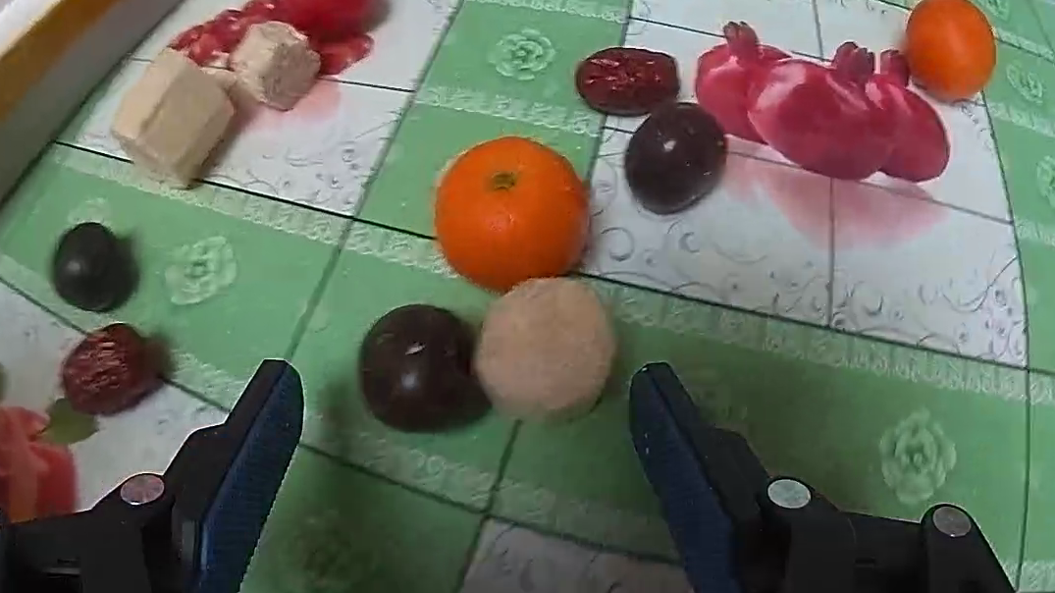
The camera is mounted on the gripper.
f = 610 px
For the small orange located at column 510, row 220 to get to the black wrinkly fruit located at column 673, row 158, it must be dragged across the image to the right.
Sliding the red date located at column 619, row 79 over to the small orange located at column 510, row 220 would move it in the image in this vertical direction: down.
Shifting the red date located at column 619, row 79 onto where the black wrinkly fruit located at column 673, row 158 is means going, along the camera's axes, 0.6 centimetres to the right, 2.4 centimetres down and 2.3 centimetres back.
